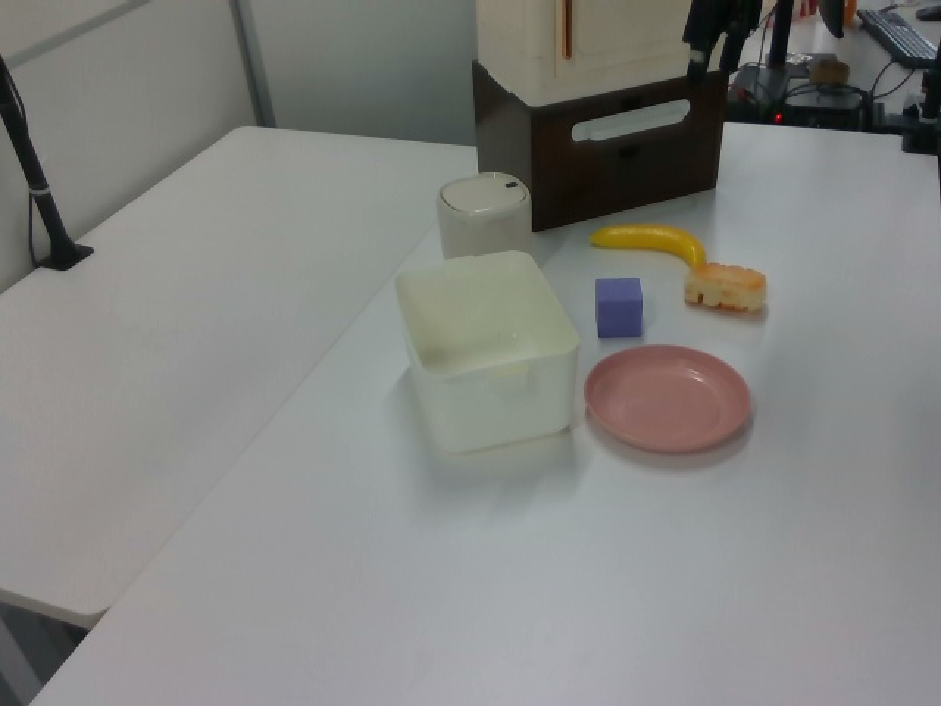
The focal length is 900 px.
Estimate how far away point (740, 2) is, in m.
0.996
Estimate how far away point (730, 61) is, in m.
1.087
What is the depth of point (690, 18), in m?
0.979
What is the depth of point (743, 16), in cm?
103.6
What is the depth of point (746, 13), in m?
1.029
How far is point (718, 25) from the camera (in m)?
0.995
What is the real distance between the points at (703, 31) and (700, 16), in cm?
1.6
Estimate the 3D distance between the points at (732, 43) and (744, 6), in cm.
6.1
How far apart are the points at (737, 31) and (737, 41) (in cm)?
1.2
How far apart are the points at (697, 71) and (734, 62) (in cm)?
10.0
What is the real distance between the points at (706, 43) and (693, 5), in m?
0.043
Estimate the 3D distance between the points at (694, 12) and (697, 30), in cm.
3.3
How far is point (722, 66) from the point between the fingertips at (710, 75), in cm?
4.5
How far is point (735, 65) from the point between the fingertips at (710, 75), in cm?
4.6
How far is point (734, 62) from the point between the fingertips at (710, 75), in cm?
4.6
